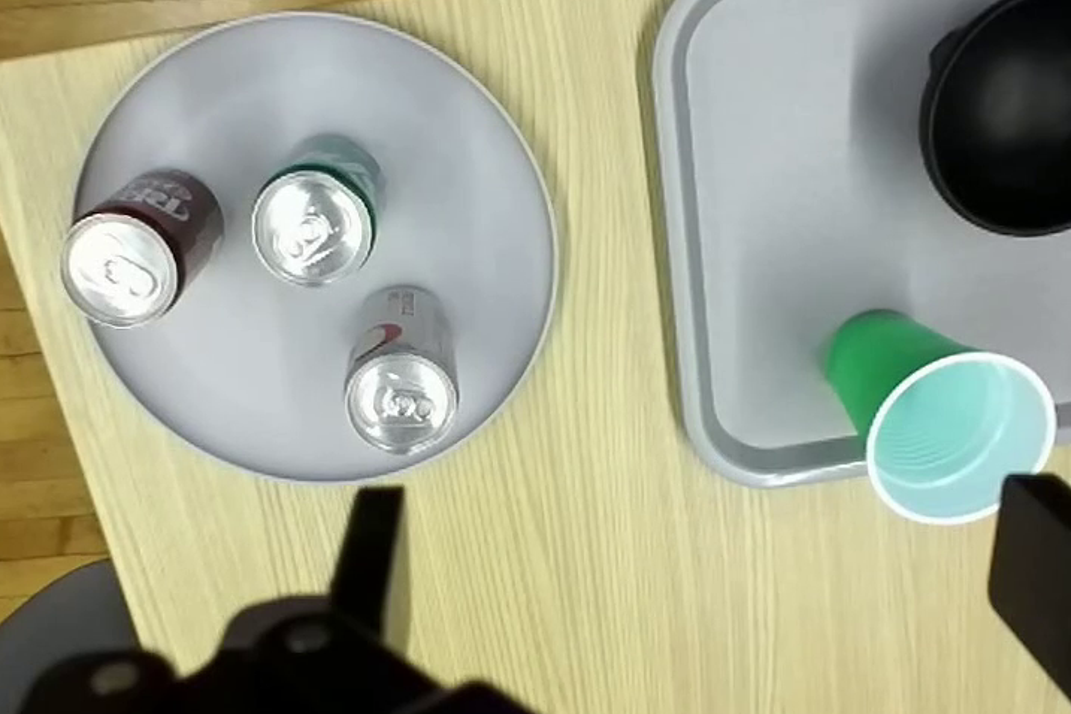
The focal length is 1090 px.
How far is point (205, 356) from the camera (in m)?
0.624
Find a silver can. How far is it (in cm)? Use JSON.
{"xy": [404, 393], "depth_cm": 52.7}
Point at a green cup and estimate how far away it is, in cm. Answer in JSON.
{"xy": [947, 404], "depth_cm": 60.7}
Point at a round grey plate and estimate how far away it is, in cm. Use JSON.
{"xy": [230, 366], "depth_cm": 62.7}
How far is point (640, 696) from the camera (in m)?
0.733
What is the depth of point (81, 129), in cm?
57.7
